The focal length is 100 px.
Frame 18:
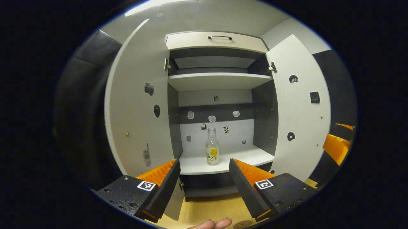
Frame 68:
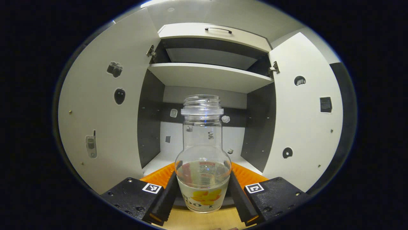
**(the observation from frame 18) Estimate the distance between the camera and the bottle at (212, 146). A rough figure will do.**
0.43 m

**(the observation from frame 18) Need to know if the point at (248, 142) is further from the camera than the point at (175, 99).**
yes

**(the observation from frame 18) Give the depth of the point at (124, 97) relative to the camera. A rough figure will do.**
0.13 m

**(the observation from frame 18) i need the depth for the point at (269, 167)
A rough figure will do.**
0.39 m

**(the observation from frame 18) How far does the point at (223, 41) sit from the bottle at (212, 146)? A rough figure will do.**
0.56 m

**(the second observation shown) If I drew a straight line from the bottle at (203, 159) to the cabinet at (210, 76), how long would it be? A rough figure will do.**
0.38 m

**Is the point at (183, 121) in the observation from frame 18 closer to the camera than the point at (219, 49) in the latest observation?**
no

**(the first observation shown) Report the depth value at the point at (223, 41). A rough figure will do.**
0.35 m

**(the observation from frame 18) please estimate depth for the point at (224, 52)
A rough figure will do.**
0.40 m

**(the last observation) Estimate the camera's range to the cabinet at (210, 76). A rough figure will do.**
0.39 m

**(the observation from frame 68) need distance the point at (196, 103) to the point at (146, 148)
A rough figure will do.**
0.38 m

